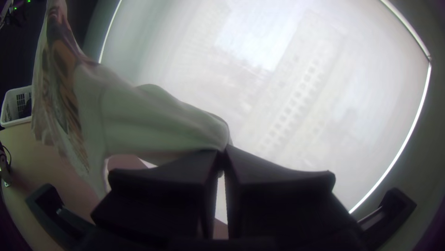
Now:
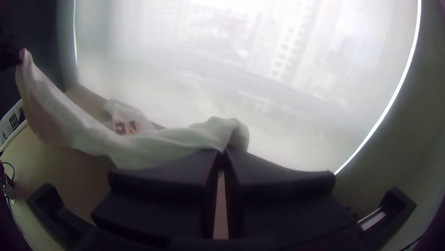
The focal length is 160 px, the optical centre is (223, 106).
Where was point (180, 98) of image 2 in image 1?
hidden
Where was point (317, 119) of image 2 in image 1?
hidden
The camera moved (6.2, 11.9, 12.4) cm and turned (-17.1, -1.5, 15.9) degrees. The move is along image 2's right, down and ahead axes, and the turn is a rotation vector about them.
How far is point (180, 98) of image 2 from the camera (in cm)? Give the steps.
Same point in image 1: hidden, so can't triangulate
Estimated depth ≈ 70.0 cm
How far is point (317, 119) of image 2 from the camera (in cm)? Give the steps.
Same point in image 1: hidden, so can't triangulate
Estimated depth ≈ 56.9 cm
